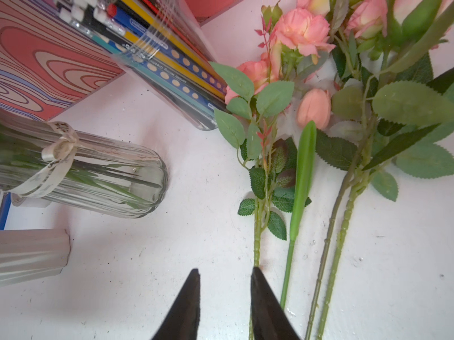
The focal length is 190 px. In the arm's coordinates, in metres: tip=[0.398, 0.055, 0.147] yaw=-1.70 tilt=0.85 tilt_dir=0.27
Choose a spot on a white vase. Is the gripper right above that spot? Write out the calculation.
White vase: pixel (6, 256)
Going straight down, the gripper lands at: (276, 253)
Error right in the picture ≈ -0.399 m
Error up in the picture ≈ -0.016 m
Picture right, in the arm's axes = (cos(yaw), sin(yaw)) = (cos(-1.70), sin(-1.70)) = (-0.129, -0.992)
Picture up, in the arm's axes = (-sin(yaw), cos(yaw)) = (0.992, -0.129)
Move = error right × picture right + error up × picture up = -0.399 × (-0.129, -0.992) + (-0.016) × (0.992, -0.129) = (0.036, 0.398) m
Target = tip + move = (0.398, 0.055) + (0.036, 0.398) = (0.434, 0.453) m
Distance to move = √(0.036² + 0.398²) = 0.400 m
Lined up (within 0.02 m)? 0.400 ≥ 0.02, so no
